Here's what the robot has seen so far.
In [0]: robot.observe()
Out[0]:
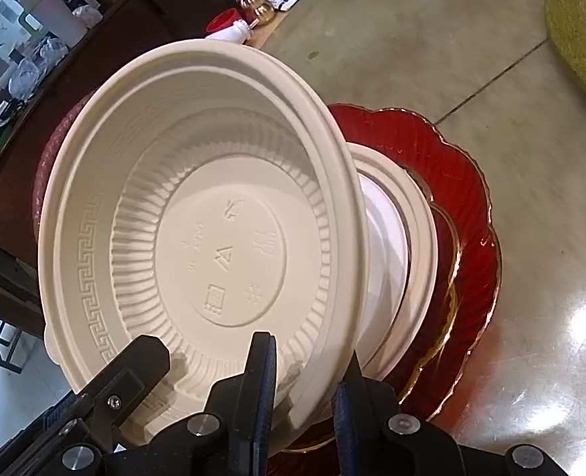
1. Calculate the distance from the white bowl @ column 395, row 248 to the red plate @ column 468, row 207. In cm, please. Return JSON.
{"answer_cm": 3.6}
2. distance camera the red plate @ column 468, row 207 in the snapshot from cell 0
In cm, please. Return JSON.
{"answer_cm": 15.9}
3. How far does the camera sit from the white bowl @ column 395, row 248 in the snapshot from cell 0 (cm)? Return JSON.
{"answer_cm": 15.7}
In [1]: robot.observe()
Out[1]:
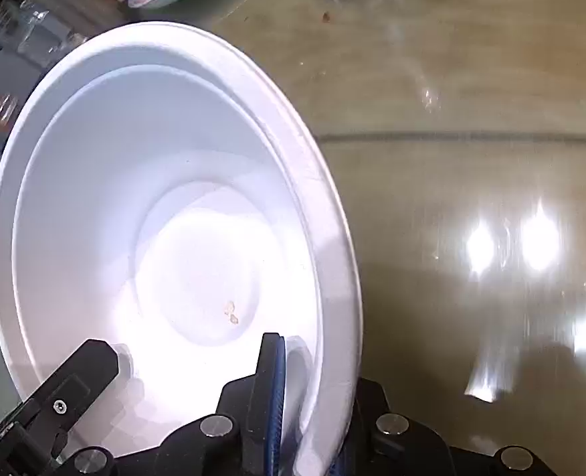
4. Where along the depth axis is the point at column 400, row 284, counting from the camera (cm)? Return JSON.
{"answer_cm": 18.7}
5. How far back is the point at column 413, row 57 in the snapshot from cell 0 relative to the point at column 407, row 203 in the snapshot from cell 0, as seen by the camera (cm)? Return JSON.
{"answer_cm": 17.1}
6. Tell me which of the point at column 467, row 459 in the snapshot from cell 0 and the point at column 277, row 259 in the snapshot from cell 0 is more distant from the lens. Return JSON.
{"answer": "point at column 277, row 259 in the snapshot from cell 0"}
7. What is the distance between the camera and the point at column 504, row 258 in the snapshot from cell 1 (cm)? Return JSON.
{"answer_cm": 16.2}
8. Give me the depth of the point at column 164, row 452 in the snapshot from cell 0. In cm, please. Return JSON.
{"answer_cm": 7.0}
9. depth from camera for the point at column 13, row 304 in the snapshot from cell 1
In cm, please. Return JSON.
{"answer_cm": 13.5}
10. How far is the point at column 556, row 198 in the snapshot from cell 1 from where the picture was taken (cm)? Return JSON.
{"answer_cm": 15.6}
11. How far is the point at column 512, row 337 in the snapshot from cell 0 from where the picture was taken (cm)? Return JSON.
{"answer_cm": 19.2}
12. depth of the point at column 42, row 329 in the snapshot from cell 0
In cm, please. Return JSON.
{"answer_cm": 105.3}
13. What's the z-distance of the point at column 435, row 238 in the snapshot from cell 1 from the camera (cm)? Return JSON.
{"answer_cm": 18.4}
